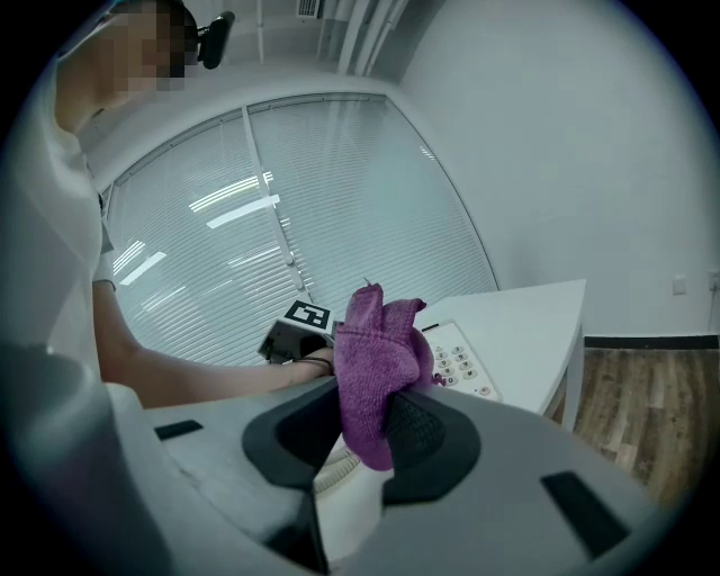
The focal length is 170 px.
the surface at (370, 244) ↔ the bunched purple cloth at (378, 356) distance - 74.4 centimetres
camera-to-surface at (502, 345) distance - 27.7 centimetres
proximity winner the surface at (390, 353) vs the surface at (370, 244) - the surface at (390, 353)
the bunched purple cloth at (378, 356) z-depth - 8.0 centimetres
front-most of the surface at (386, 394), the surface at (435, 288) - the surface at (386, 394)
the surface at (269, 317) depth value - 62.8 centimetres
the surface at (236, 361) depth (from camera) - 57.0 centimetres
